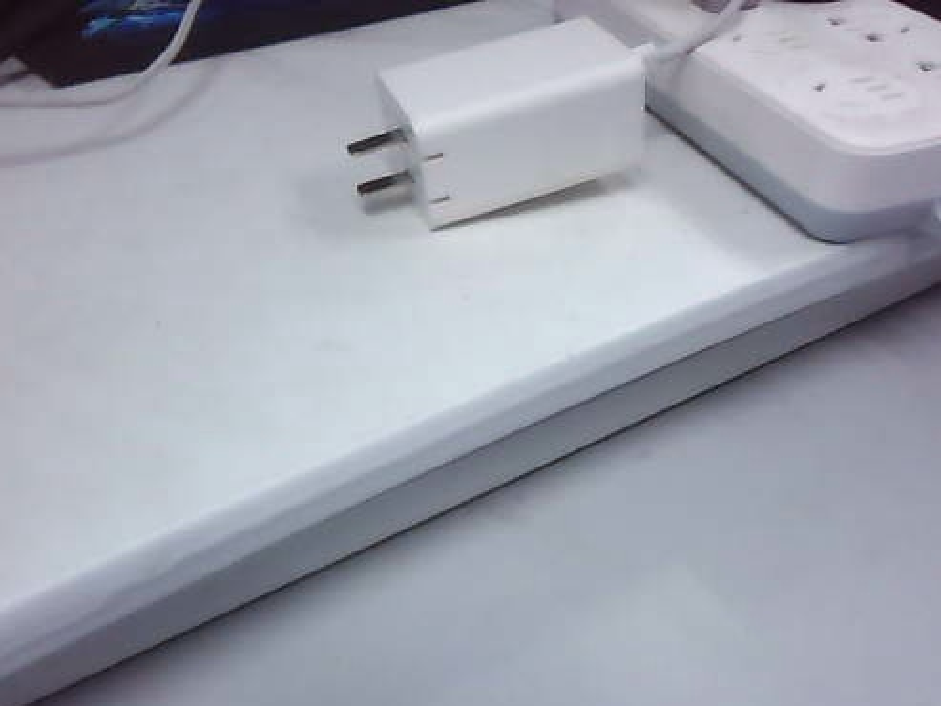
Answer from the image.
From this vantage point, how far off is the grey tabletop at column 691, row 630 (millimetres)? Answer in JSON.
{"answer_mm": 208}

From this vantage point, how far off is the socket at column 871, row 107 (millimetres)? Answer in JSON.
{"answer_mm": 230}

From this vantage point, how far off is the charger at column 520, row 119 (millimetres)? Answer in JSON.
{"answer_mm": 234}

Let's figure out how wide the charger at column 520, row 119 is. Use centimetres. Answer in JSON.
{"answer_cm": 4.8}

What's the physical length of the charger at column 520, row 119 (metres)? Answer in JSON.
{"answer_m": 0.092}

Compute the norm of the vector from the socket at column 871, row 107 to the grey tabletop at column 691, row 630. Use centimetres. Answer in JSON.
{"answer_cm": 14.6}

